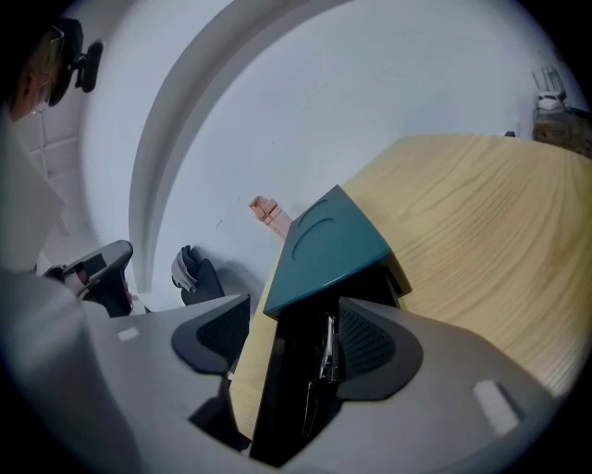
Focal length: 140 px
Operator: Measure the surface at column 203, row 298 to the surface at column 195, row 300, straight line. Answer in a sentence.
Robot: The real-world distance between the surface at column 203, row 298 and the surface at column 195, row 300 is approximately 11.0 centimeters.
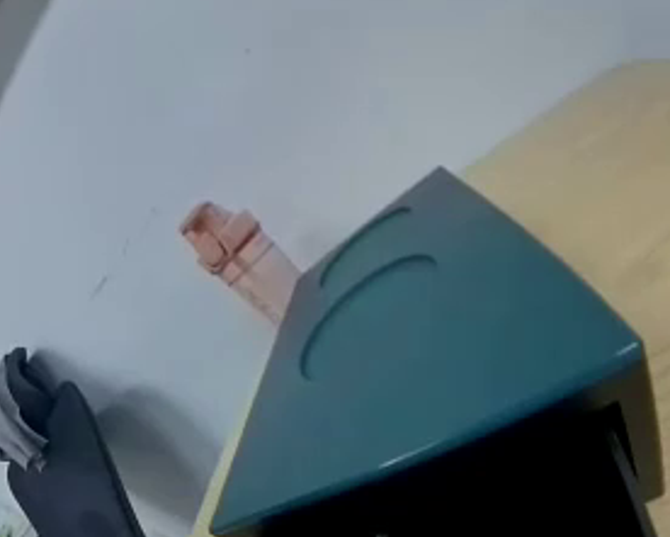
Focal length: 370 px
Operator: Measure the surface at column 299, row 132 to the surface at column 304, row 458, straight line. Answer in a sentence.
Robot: The real-world distance between the surface at column 299, row 132 and the surface at column 304, row 458 is approximately 46.2 centimeters.
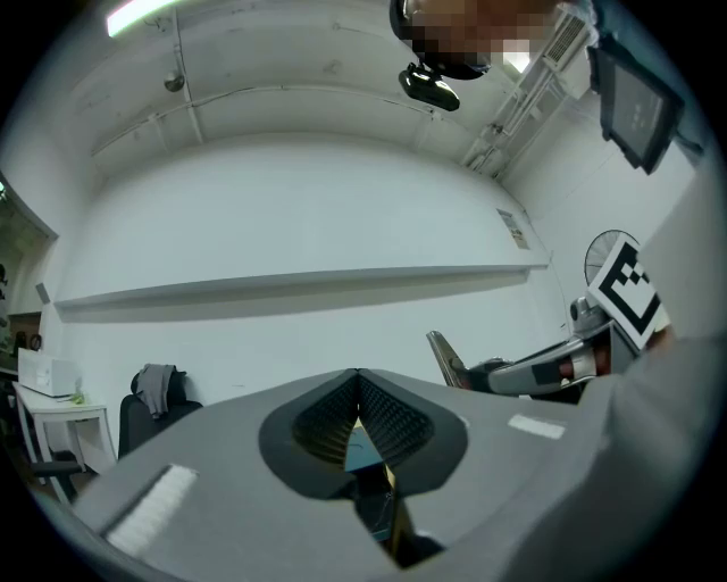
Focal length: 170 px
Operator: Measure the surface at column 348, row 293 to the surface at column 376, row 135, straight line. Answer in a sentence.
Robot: The real-world distance between the surface at column 348, row 293 and the surface at column 376, row 135 is approximately 193.2 centimeters.
